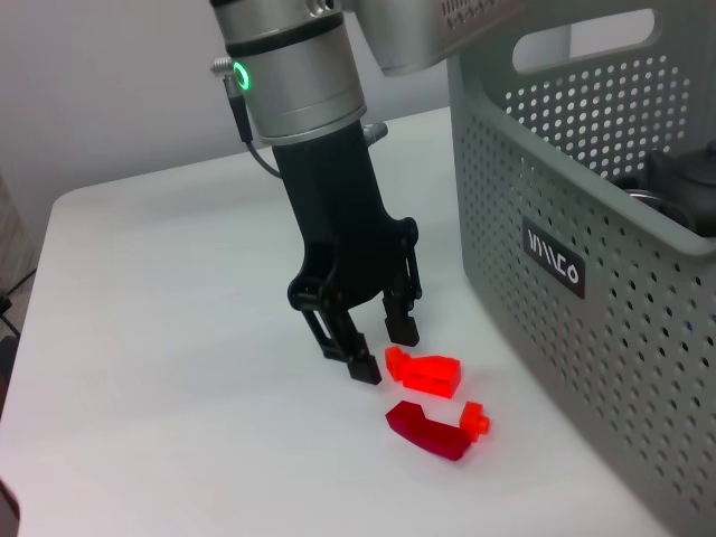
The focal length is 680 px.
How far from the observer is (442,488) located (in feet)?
1.165

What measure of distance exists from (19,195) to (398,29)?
1.948ft

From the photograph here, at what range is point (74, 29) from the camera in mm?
683

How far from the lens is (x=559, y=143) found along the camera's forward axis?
1.700 feet

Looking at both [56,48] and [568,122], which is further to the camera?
[56,48]

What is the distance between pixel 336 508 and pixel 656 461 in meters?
0.157

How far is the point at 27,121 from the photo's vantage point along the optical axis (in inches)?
28.27

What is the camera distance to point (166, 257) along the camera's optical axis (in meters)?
0.588

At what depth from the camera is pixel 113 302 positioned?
54.0 cm

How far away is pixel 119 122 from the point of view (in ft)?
2.425

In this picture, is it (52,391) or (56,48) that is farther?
(56,48)

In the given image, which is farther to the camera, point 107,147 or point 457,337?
point 107,147

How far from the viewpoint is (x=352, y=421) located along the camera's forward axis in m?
0.402

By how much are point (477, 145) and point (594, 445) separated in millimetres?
172

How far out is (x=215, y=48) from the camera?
2.366ft

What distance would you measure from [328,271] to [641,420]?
16.9cm

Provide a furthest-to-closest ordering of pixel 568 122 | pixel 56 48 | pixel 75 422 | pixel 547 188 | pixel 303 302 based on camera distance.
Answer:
pixel 56 48
pixel 568 122
pixel 75 422
pixel 303 302
pixel 547 188

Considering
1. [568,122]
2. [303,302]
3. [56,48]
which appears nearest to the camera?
[303,302]

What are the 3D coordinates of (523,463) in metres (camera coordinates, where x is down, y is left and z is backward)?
(0.102, -0.084, -0.361)

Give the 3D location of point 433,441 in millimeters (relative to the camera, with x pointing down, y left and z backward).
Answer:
(92, -37, -367)

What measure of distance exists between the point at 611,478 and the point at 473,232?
0.537 feet

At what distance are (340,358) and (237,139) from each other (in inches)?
17.52

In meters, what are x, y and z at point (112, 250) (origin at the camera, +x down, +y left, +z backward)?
(-0.019, 0.227, -0.611)
